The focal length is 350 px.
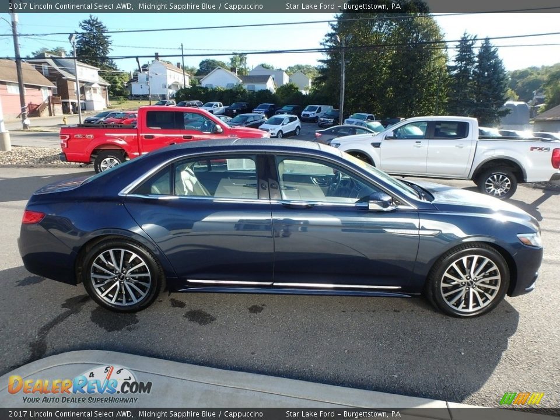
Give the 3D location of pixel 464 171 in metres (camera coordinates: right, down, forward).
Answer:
(4.37, -0.92, 8.41)

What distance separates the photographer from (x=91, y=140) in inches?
375

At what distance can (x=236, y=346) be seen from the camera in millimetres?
2945

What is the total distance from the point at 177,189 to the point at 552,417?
330 centimetres

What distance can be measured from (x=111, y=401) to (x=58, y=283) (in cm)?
225

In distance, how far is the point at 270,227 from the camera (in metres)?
3.17

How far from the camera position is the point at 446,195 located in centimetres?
365

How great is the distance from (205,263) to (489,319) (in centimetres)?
274

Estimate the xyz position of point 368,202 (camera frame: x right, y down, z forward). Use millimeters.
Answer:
(793, -70, 3162)

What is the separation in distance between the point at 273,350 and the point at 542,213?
22.6 feet

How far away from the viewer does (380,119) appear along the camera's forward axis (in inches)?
1642

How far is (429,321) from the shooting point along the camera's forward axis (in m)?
3.33

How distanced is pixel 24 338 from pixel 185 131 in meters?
7.34

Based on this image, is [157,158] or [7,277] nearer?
[157,158]

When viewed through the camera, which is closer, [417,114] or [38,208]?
[38,208]

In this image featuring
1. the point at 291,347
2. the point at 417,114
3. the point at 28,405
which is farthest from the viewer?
the point at 417,114

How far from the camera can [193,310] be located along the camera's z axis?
3506mm

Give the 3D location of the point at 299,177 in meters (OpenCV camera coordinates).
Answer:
(0.19, -0.32, 3.48)

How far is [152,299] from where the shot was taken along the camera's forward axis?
3375mm

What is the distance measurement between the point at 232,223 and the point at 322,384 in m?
1.50

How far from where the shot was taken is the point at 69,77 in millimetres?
52156

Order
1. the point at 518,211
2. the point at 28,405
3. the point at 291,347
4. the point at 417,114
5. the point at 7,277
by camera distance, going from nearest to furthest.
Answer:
the point at 28,405
the point at 291,347
the point at 518,211
the point at 7,277
the point at 417,114

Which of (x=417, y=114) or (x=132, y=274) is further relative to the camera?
(x=417, y=114)
